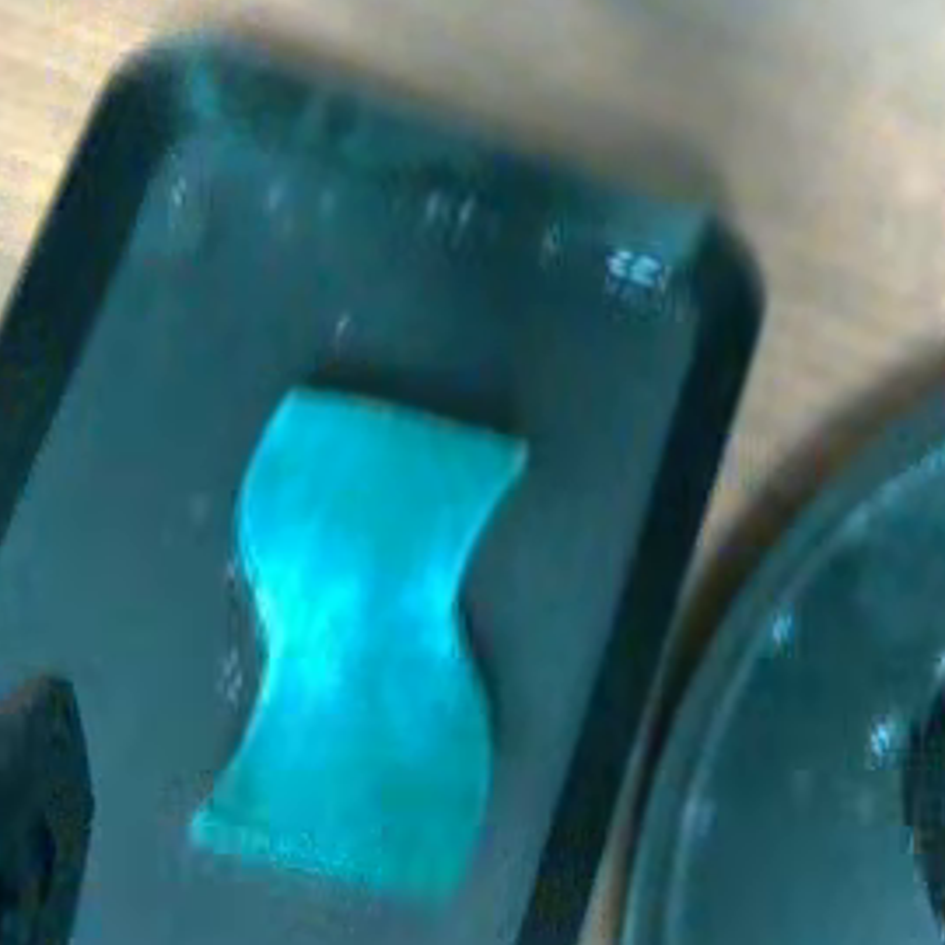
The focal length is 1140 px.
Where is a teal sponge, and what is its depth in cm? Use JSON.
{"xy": [372, 624], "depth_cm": 28.9}
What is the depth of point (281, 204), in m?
0.34
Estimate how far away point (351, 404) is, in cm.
29.7
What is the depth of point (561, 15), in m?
0.36
